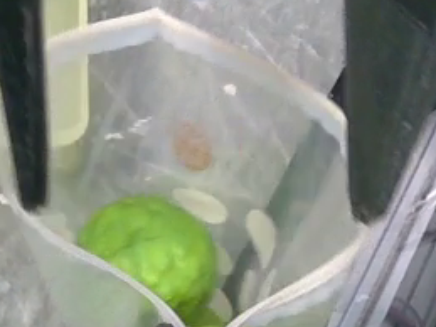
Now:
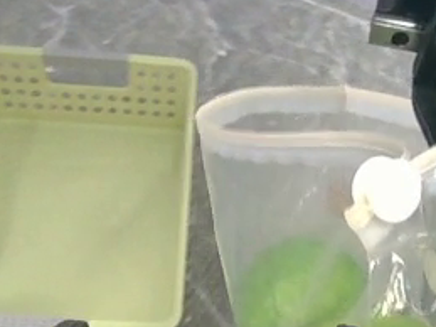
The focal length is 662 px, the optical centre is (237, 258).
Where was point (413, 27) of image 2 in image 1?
moved
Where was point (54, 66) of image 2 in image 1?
out of view
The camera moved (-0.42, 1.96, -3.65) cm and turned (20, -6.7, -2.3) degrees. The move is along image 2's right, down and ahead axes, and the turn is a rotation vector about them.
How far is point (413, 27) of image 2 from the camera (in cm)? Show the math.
Same point in image 1: it moved, so can't triangulate
Depth by eye ≈ 21.3 cm
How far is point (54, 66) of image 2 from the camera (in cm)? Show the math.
Same point in image 1: out of view, so can't triangulate
Depth by eye ≈ 62.1 cm
